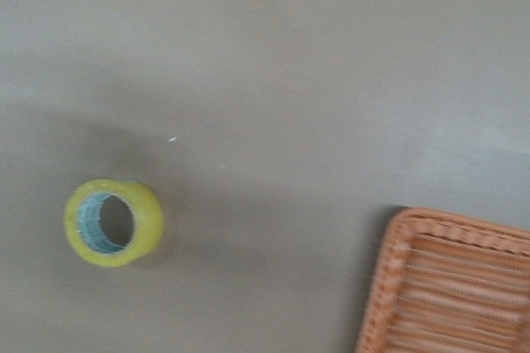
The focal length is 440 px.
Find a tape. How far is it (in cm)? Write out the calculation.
Pixel: (89, 239)
Endpoints: (64, 223), (162, 223)
Apparent size = 162 - 64 = 98 px
True size ≈ 12.0 cm
Depth = focal length × true size / apparent size = 440 × 12.0 / 98 = 53.9 cm
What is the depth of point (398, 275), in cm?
56.4
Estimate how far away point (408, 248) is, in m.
0.57
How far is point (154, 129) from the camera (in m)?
0.58
